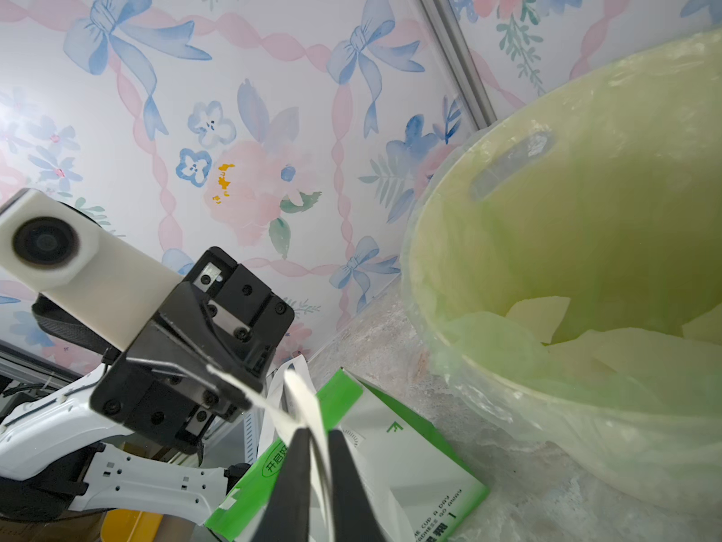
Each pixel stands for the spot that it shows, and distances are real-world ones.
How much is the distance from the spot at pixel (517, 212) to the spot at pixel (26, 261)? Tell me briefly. Looks like 38.6 cm.
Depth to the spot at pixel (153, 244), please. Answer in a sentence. The camera is 53.8 cm from the spot at pixel (153, 244).
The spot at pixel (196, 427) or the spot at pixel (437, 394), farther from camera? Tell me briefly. The spot at pixel (437, 394), by depth.
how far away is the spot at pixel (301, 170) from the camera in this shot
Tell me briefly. About 58.7 cm.
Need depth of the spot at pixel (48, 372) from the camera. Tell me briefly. About 57.0 cm.
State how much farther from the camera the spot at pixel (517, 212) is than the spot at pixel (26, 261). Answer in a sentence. It's 23.5 cm farther away.
